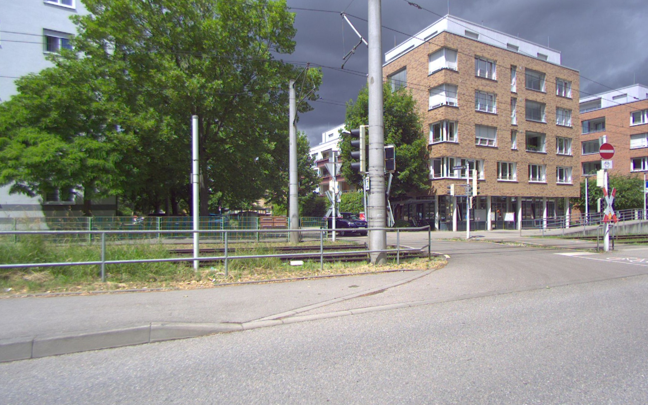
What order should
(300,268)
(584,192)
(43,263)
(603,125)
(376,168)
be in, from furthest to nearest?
1. (603,125)
2. (584,192)
3. (376,168)
4. (300,268)
5. (43,263)

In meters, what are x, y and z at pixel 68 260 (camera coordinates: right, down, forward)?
(-4.64, 1.03, 6.94)

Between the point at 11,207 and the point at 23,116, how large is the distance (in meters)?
7.35

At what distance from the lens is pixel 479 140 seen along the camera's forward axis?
30.6 meters

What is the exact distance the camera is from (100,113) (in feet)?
58.5

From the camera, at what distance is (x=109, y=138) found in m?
19.6

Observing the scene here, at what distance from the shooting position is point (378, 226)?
336 inches

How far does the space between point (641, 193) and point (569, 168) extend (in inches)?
388

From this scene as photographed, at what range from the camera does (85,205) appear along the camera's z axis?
19.5 meters

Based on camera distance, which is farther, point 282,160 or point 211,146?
point 282,160

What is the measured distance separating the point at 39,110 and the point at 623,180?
161 ft

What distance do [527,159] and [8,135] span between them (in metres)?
36.5

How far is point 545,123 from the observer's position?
3440 cm

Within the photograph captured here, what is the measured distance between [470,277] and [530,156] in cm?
3101

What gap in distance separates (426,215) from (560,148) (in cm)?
1670

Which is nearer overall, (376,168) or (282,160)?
(376,168)

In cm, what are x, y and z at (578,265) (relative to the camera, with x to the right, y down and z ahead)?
(652, 154, 914)

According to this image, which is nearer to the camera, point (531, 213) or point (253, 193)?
point (253, 193)

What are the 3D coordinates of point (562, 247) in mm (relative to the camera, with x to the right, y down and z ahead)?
(8532, 1554, 12826)

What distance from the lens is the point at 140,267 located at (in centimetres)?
744

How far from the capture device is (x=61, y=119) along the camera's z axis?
53.0ft

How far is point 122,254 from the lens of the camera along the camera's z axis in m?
7.21

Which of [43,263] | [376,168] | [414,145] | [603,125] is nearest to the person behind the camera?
[43,263]
